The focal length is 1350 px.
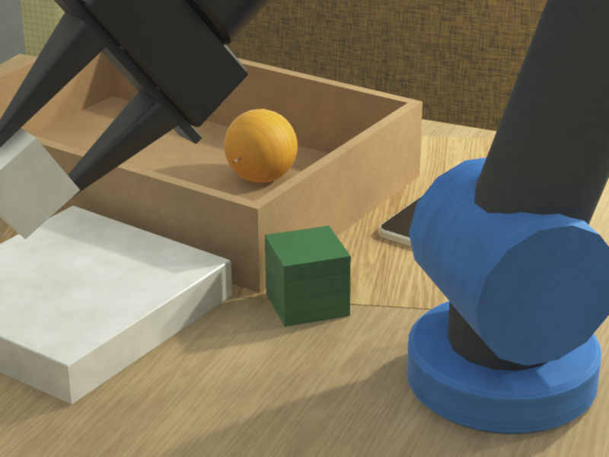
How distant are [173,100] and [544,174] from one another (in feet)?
0.795

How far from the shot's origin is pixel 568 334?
0.888 meters

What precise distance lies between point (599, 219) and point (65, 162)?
46.7 centimetres

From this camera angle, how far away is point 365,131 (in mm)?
1170

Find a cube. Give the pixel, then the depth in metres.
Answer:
(30, 183), 0.756 metres

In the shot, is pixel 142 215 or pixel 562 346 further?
pixel 142 215

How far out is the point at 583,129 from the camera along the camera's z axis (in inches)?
33.11

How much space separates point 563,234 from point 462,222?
72 mm

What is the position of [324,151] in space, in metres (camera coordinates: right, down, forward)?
(0.020, -0.074, 1.304)

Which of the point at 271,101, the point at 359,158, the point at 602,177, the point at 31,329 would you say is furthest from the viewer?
the point at 271,101

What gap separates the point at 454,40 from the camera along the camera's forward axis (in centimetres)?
160.6

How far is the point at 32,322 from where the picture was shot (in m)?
0.972

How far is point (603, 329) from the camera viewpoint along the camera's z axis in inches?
40.26

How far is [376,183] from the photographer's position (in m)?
1.194

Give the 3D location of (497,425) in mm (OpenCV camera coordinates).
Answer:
(129, 131, 899)

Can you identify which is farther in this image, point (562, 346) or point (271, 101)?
point (271, 101)

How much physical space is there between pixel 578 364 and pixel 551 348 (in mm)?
39

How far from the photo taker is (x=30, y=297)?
1.004 m
